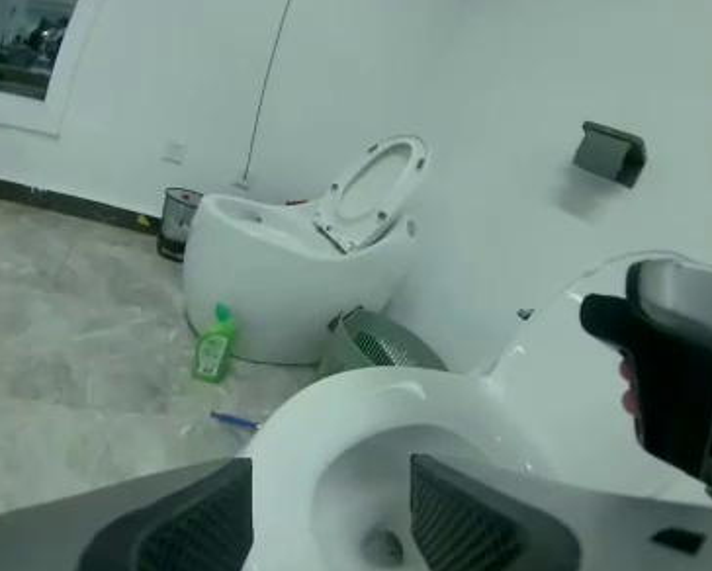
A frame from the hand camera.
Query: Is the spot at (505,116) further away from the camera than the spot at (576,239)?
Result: Yes
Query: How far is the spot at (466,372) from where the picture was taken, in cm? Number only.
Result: 92.4
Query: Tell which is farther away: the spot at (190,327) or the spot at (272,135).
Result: spot at (272,135)
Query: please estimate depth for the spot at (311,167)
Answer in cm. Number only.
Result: 145.5
